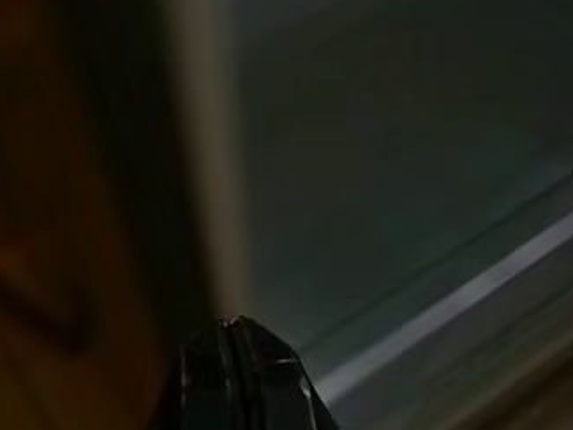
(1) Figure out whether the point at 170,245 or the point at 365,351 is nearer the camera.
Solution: point at 170,245
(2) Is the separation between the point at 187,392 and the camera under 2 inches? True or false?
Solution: false
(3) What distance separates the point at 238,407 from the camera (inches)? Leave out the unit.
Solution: 3.2
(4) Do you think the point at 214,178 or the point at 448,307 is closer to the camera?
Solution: point at 214,178
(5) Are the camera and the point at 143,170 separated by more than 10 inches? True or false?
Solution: false
